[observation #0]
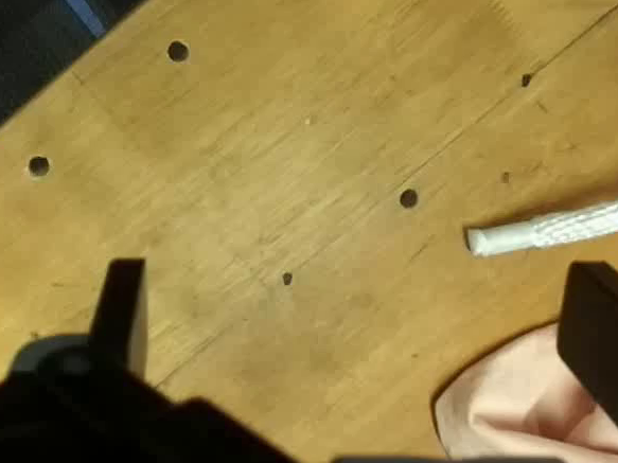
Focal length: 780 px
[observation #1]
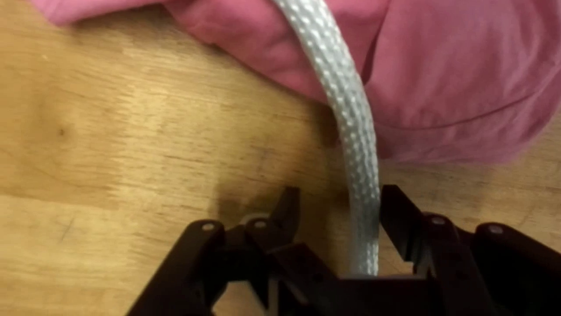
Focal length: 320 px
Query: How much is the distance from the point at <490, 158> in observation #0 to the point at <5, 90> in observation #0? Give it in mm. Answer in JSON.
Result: {"value_mm": 957}
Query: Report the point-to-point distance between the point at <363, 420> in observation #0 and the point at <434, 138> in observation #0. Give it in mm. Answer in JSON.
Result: {"value_mm": 151}
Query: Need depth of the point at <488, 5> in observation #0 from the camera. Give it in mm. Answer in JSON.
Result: {"value_mm": 363}
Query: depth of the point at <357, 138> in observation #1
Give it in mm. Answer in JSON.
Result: {"value_mm": 126}
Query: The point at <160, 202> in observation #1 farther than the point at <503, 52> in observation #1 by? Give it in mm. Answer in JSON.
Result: {"value_mm": 39}
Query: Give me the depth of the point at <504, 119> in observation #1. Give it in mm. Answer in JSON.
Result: {"value_mm": 126}
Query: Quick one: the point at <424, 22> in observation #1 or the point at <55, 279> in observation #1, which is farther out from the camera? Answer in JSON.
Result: {"value": "point at <55, 279> in observation #1"}
